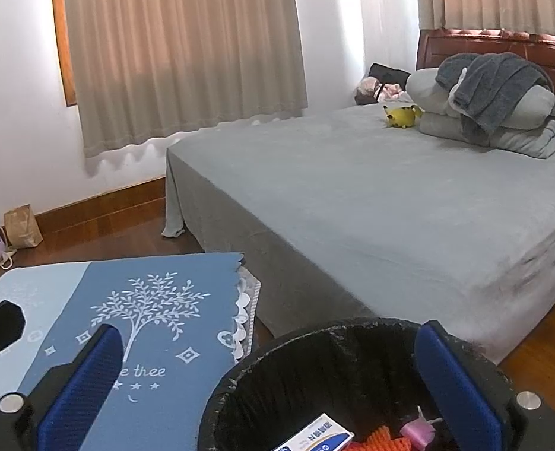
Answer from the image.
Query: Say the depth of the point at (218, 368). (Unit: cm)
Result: Maybe 43 centimetres.
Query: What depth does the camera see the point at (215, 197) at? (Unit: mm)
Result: I'd estimate 1300 millimetres.
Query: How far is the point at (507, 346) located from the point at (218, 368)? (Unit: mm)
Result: About 735 millimetres apart.
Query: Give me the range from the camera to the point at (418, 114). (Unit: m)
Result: It's roughly 1.74 metres from the lens.
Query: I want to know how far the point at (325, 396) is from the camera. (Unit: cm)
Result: 45 centimetres, roughly.
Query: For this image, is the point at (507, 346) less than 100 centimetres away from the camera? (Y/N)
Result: Y
